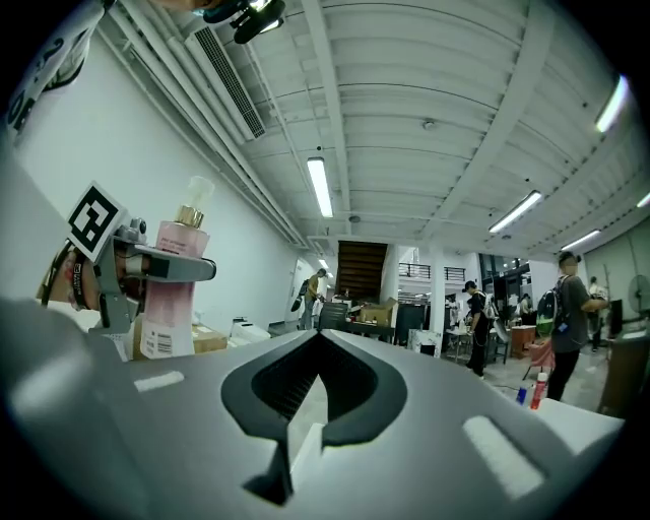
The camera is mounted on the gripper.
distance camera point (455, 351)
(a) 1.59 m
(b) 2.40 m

b

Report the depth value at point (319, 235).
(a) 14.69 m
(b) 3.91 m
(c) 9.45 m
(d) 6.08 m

b

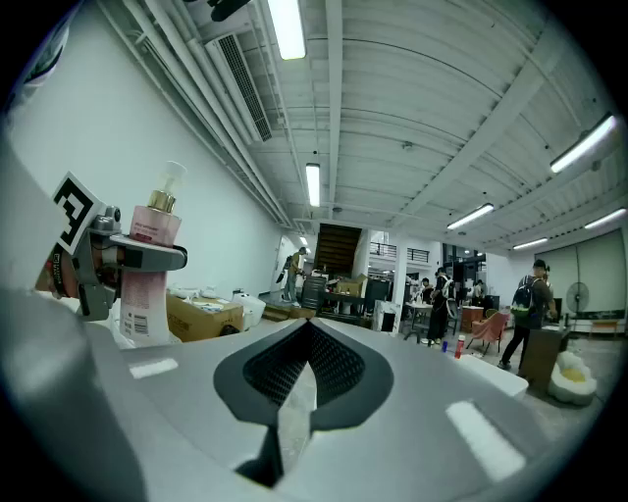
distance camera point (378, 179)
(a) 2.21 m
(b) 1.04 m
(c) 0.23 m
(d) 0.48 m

a

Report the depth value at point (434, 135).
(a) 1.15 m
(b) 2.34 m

a

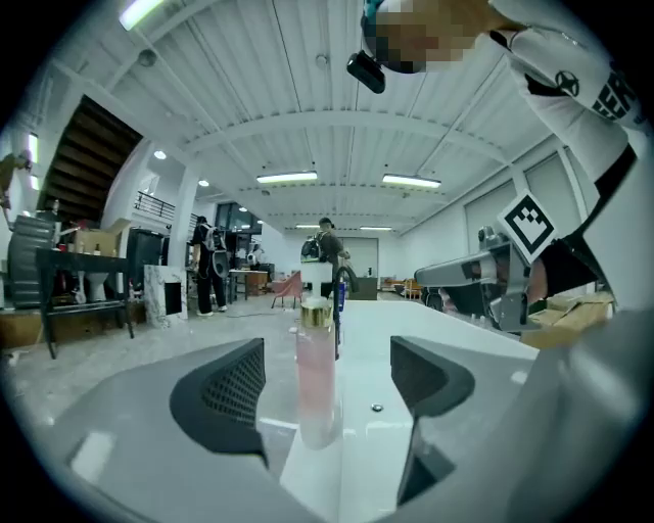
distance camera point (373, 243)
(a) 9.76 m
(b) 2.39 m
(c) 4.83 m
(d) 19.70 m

c

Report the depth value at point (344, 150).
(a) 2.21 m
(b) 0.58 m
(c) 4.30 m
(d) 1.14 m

a

